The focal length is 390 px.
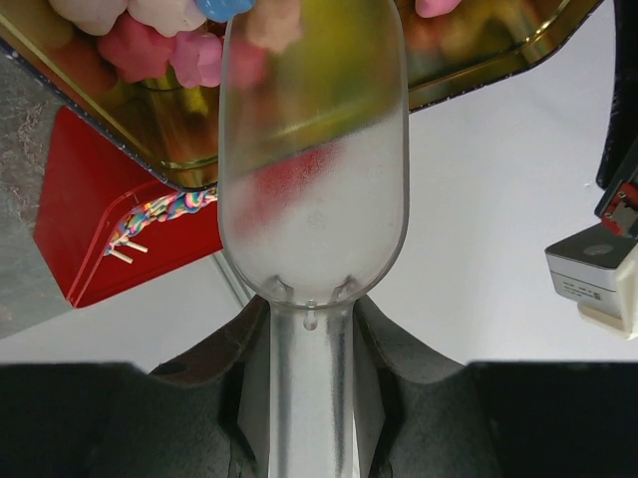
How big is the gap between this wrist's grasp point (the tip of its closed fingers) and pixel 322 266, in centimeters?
4.1

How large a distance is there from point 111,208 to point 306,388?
126mm

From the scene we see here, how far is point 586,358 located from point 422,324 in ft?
0.65

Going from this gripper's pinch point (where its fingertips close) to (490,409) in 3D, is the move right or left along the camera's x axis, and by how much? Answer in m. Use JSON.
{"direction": "right", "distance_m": 0.017}

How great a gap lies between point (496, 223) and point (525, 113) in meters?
0.12

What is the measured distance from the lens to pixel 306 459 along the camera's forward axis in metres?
0.12

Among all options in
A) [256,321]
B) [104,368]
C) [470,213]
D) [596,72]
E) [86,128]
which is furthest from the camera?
[470,213]

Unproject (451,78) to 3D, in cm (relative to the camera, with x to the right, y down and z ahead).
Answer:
(5.8, -7.1, 16.9)

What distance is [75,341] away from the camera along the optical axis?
553 mm

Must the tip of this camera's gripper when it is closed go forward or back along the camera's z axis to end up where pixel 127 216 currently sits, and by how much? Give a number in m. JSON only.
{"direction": "forward", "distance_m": 0.034}

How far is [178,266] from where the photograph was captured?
35.8 centimetres

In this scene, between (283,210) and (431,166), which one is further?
(431,166)

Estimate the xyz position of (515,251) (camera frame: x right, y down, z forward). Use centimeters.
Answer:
(23.1, 1.3, 45.0)

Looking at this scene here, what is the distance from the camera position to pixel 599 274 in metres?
0.15

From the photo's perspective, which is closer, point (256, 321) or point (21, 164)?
point (256, 321)

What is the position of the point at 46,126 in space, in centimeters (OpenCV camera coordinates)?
(-13.1, -5.5, 18.6)

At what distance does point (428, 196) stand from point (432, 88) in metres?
0.34

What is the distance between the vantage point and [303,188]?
0.11m

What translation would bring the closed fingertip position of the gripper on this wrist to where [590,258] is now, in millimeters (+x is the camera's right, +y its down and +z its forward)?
(112, -13, 6)

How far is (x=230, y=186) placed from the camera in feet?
0.36

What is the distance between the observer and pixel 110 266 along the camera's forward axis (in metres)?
0.32

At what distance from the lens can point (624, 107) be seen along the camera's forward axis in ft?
0.40

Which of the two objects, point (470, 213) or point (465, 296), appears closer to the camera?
point (470, 213)

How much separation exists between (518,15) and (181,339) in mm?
647

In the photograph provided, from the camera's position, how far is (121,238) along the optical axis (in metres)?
0.29

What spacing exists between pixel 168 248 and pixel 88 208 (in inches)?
6.68

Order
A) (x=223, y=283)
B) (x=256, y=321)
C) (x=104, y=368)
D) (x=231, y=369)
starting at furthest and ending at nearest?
(x=223, y=283) > (x=256, y=321) > (x=231, y=369) > (x=104, y=368)
